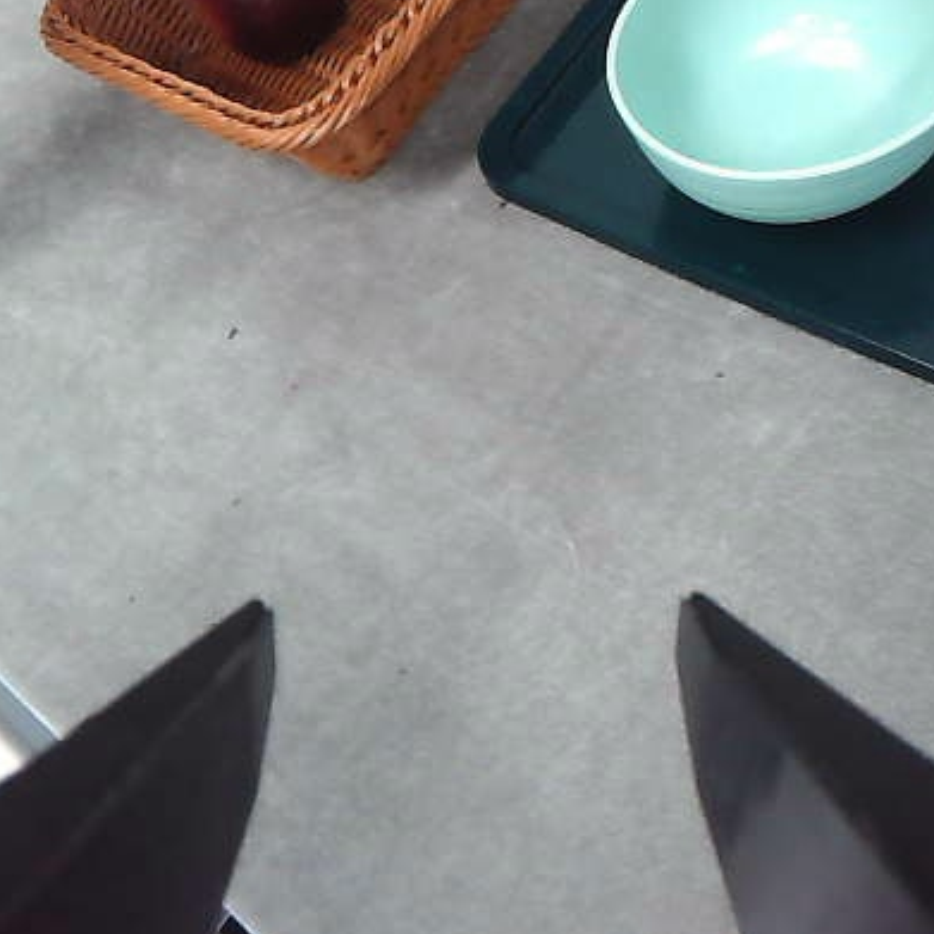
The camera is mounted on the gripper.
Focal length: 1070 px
Operator: How far must you still advance to be level with the teal bowl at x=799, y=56?
a: 0.315 m b: 0.194 m c: 0.513 m
Robot: a
Operator: For alignment with the teal bowl, would you move the gripper left or right?
a: left b: right
Robot: b
